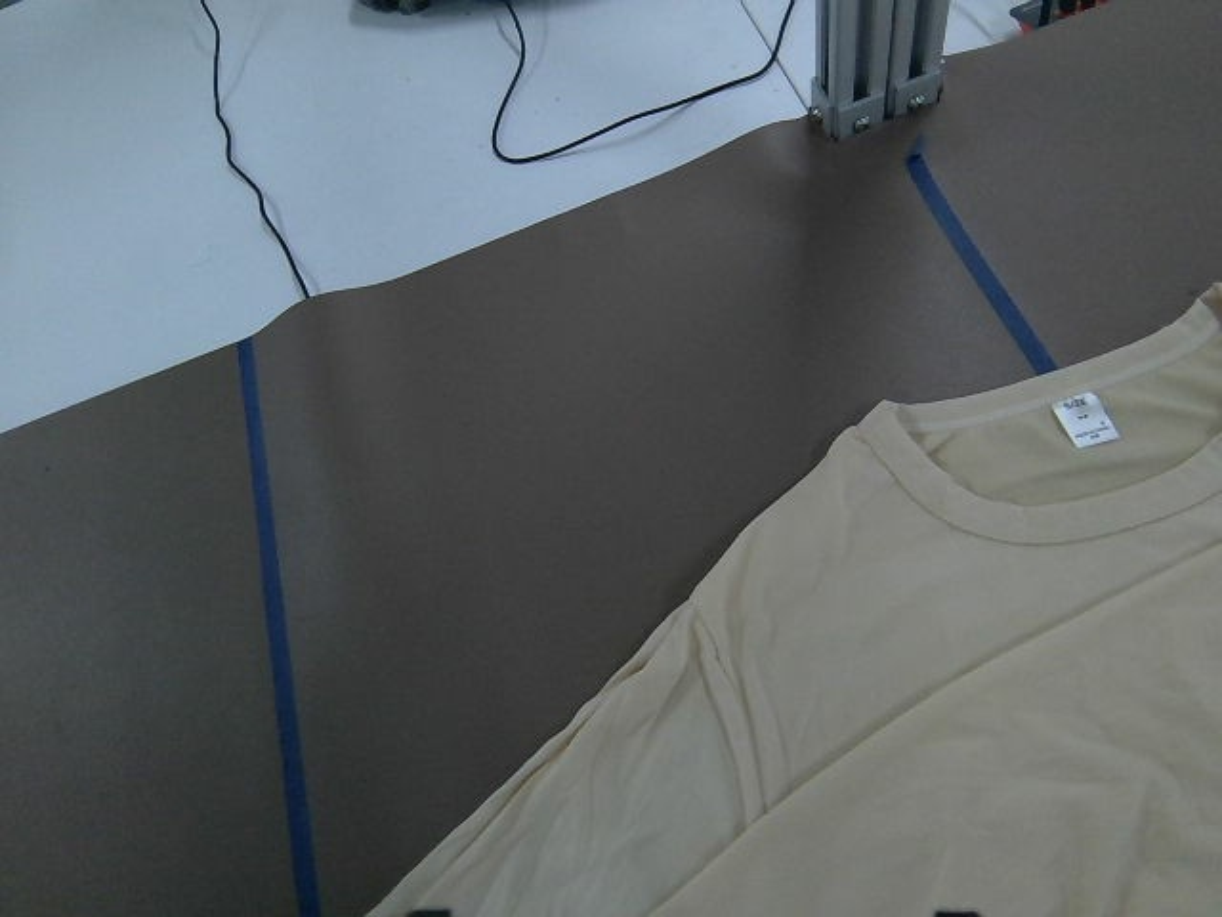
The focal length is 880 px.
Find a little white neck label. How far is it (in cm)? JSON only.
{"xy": [1083, 419], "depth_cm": 40.5}
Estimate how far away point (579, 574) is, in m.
0.424
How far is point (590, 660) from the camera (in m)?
0.404
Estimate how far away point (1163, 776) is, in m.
0.337
